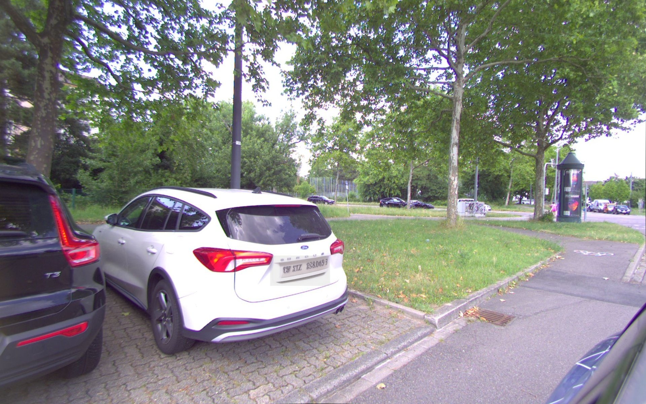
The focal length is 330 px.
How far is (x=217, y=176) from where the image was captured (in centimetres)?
2425

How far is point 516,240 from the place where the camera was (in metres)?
9.96

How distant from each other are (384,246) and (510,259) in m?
2.76

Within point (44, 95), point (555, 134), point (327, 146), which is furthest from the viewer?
point (327, 146)

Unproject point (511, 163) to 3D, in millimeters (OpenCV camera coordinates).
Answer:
(32903, -5716, 56914)

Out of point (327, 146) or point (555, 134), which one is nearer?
point (555, 134)

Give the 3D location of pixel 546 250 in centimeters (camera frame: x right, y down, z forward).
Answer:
(607, 133, 890)

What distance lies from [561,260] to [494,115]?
17034mm

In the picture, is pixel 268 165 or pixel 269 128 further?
pixel 269 128

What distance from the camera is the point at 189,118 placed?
11751mm

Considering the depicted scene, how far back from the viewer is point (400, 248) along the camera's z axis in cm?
815

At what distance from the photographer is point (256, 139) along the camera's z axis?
2597 centimetres

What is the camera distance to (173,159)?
23111 millimetres

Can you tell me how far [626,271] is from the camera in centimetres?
709

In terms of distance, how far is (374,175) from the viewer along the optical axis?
64.3 metres

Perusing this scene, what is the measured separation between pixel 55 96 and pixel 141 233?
573cm

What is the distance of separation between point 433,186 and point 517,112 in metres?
47.0

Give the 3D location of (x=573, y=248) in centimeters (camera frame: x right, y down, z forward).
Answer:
(760, 144, 997)

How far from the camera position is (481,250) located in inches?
318

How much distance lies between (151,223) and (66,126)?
23267 mm

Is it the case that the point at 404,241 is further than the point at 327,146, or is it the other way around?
the point at 327,146

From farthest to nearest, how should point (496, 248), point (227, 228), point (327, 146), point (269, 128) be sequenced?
point (327, 146)
point (269, 128)
point (496, 248)
point (227, 228)

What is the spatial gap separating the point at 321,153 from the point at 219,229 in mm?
39073
